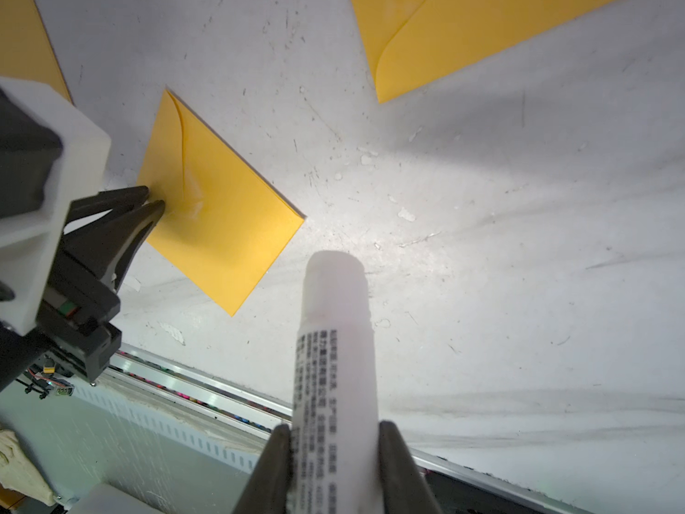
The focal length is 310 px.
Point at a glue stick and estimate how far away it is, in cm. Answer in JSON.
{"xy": [335, 493], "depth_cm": 6.7}
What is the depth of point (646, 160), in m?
0.133
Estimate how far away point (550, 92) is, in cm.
13.3
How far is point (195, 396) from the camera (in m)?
0.327
